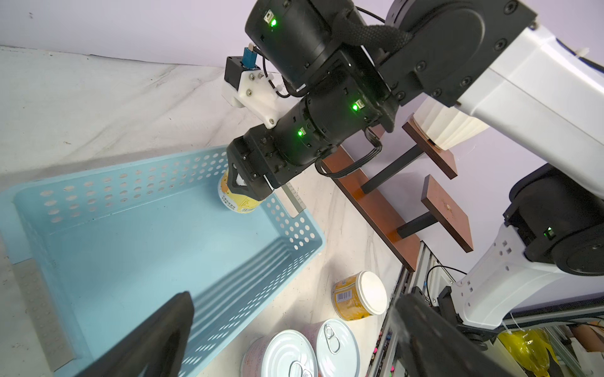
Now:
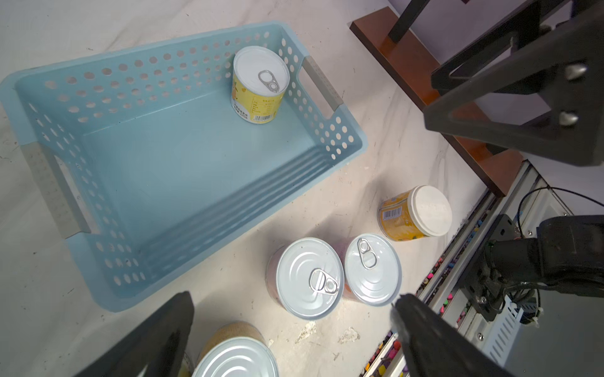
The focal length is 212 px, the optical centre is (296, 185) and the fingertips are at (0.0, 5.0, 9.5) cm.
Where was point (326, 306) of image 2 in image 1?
out of view
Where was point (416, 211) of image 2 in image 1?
[363, 294]
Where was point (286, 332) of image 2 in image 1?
out of view
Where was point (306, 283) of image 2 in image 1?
out of view
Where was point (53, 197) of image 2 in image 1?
[45, 322]
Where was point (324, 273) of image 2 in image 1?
[300, 365]
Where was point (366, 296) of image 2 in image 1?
out of view
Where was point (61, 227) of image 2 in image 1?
[51, 356]
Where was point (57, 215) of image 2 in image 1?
[48, 343]
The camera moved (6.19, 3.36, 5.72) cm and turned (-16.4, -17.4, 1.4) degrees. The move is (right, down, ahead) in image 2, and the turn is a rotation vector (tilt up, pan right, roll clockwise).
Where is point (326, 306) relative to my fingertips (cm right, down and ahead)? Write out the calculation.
In image 1: out of view, so can't triangulate
Depth by eye ≈ 21.7 cm
Right of the camera ≈ 3.1 cm
Down from the camera ≈ 11.5 cm
From the fingertips = (right, down, depth) − fingertips = (3.1, 11.5, 21.7) − (0.0, 5.0, 9.5) = (3.1, 6.5, 12.2) cm
If I closed now, would that point be between the fingertips? no
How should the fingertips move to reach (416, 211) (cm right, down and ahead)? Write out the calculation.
In image 1: (363, 294)
Lens distortion: small, but non-square pixels can throw off triangulation
Depth by eye ≈ 27.3 cm
Right of the camera ≈ 15.5 cm
Down from the camera ≈ 3.1 cm
From the fingertips = (right, down, depth) − fingertips = (15.5, 3.1, 27.3) − (0.0, 5.0, 9.5) = (15.5, -1.9, 17.8) cm
If I closed now, would that point be between the fingertips? no
